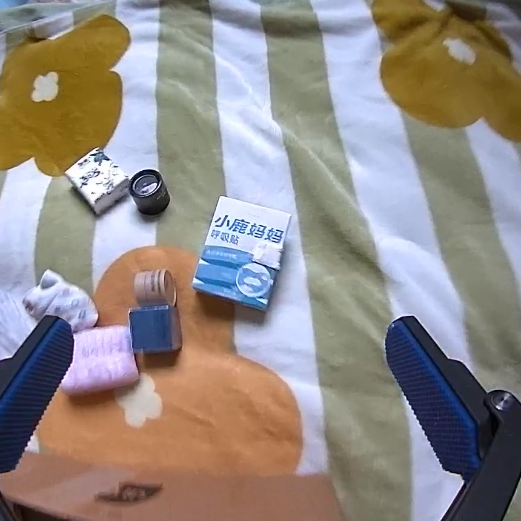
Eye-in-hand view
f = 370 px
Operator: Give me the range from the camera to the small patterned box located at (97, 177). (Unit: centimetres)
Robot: 36.9 centimetres
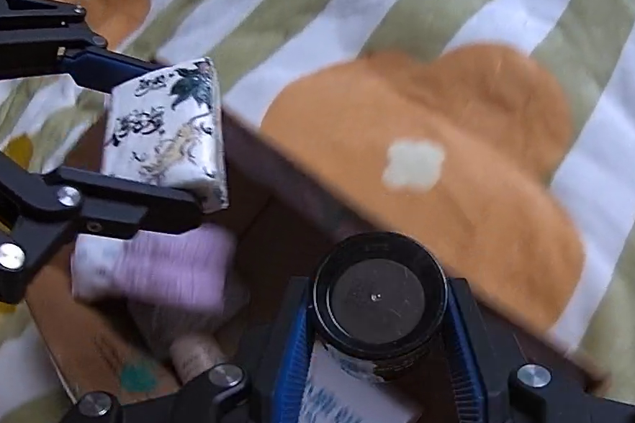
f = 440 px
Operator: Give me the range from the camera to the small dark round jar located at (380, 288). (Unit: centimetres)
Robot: 11.0 centimetres
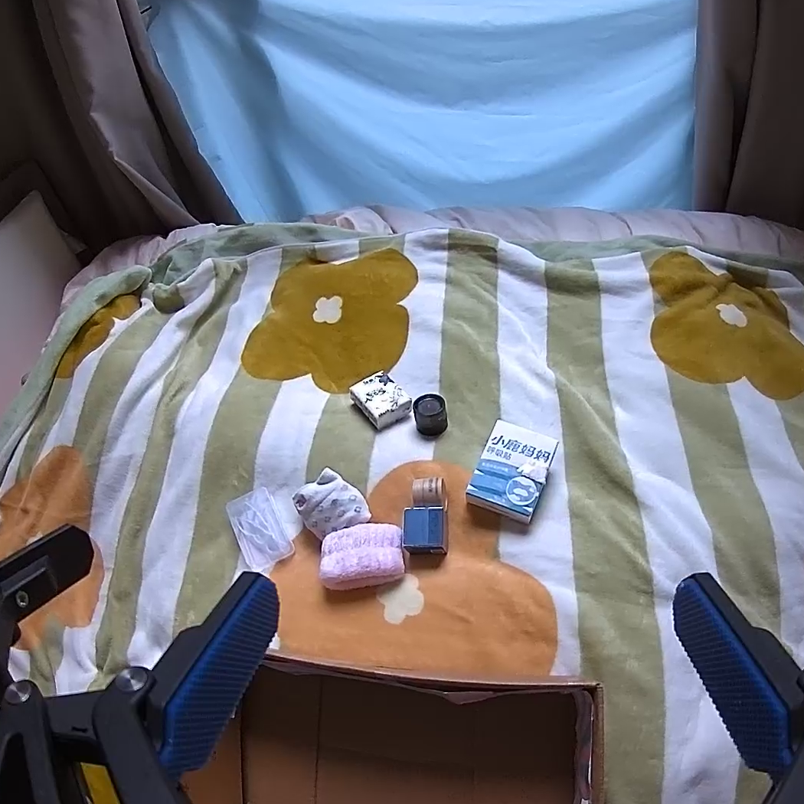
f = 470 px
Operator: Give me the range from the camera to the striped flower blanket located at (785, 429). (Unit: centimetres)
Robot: 45.7 centimetres
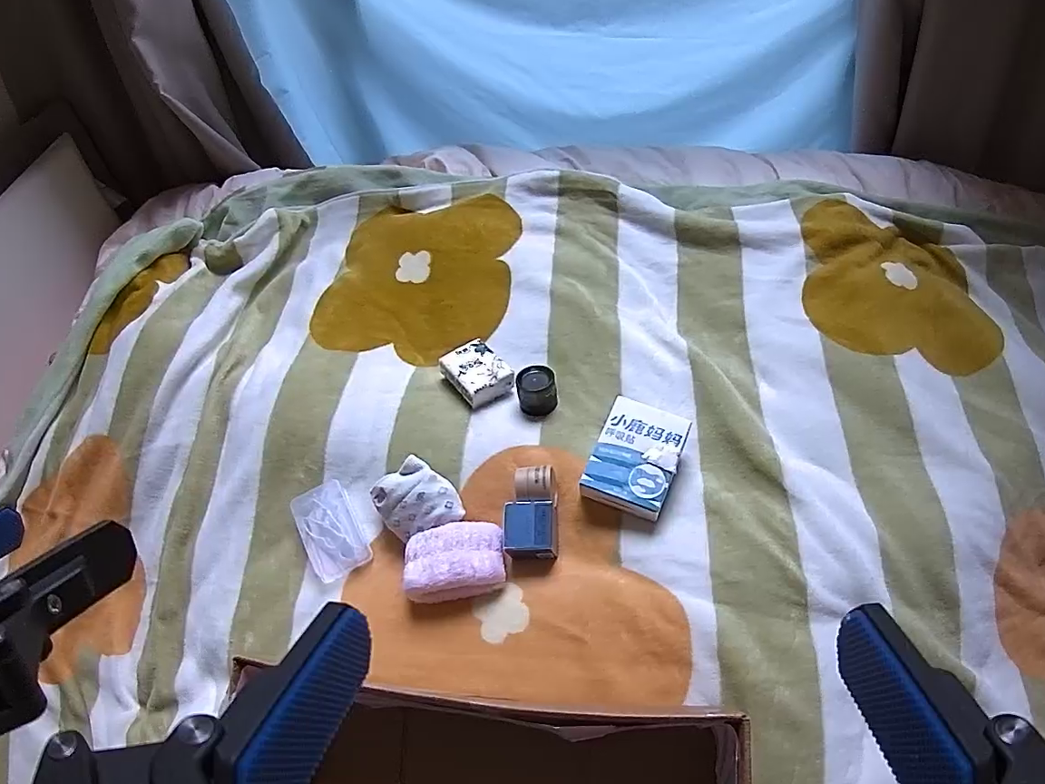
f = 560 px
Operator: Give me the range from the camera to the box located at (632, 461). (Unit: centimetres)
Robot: 43.9 centimetres
